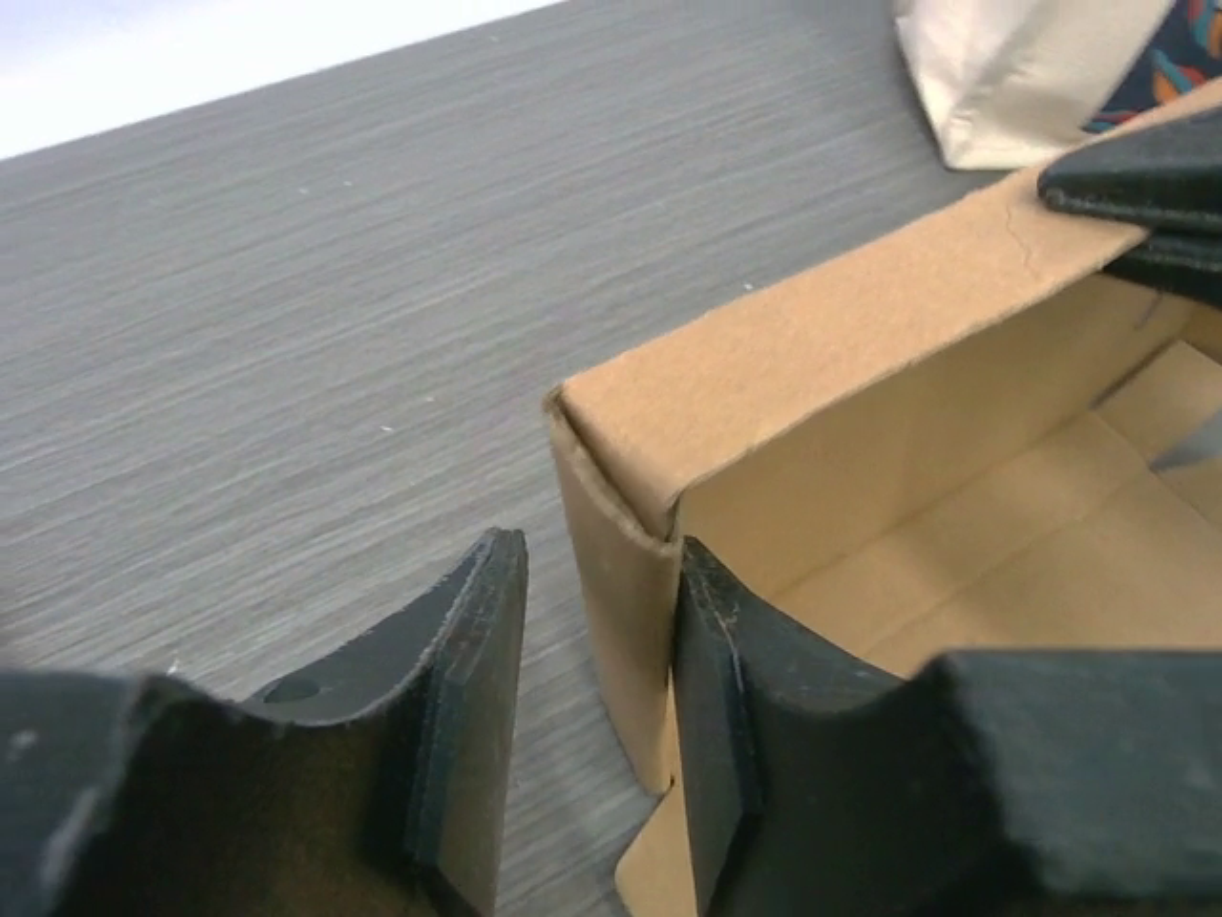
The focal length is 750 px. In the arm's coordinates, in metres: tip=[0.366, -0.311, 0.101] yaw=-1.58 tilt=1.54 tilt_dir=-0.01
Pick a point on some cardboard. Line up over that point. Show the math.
Cardboard: at (944, 440)
Spot straight below the gripper: (595, 554)
Error right in the image ≈ 0.092 m
Error up in the image ≈ 0.049 m
Image right, in the arm's axes = (cos(yaw), sin(yaw)) = (cos(-1.58), sin(-1.58)) = (-0.009, -1.000)
Image up, in the arm's axes = (-sin(yaw), cos(yaw)) = (1.000, -0.009)
Move = error right · image right + error up · image up = 0.092 · (-0.009, -1.000) + 0.049 · (1.000, -0.009) = (0.048, -0.092) m
Goal = tip + move = (0.366, -0.311) + (0.048, -0.092) = (0.414, -0.403) m
Distance to move = √(0.048² + (-0.092)²) = 0.104 m
Lined up before the move (within 0.02 m)? 0.104 ≥ 0.02, so no
